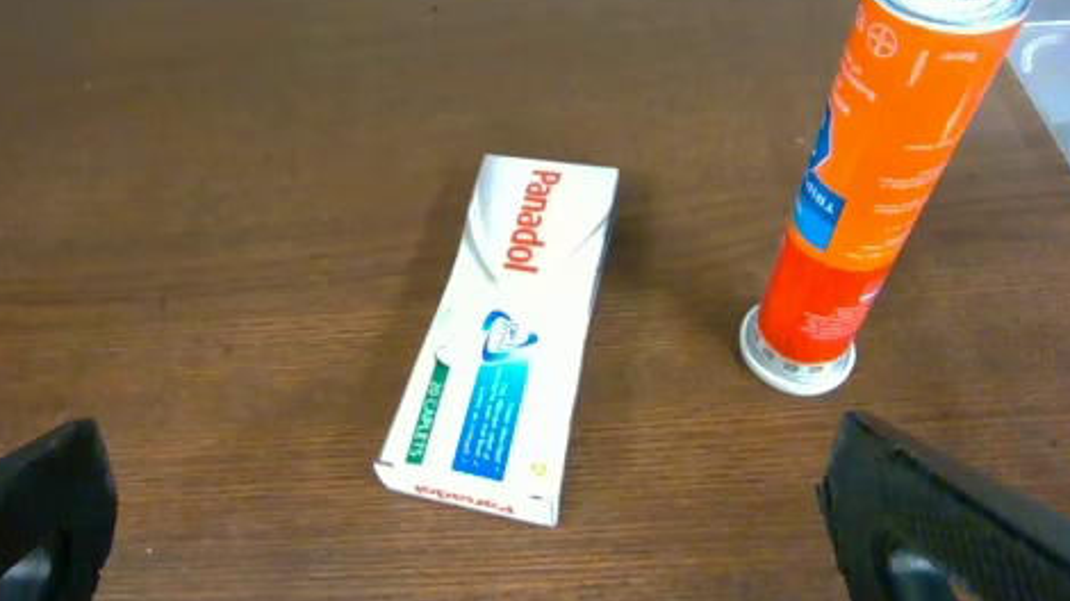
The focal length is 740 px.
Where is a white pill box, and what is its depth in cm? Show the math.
Position in the image: (476, 445)
Edge pixels: (433, 319), (583, 348)
Apparent span = sqrt((583 - 433)^2 + (348 - 319)^2) = 153 px
Physical span ≈ 4.6 cm
Depth = focal length * physical span / apparent span = 740 * 4.6 / 153 = 22.2 cm
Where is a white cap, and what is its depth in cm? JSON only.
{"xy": [804, 379], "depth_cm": 22.7}
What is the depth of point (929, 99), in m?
0.143
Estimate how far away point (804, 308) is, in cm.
20.5
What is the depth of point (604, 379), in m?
0.242
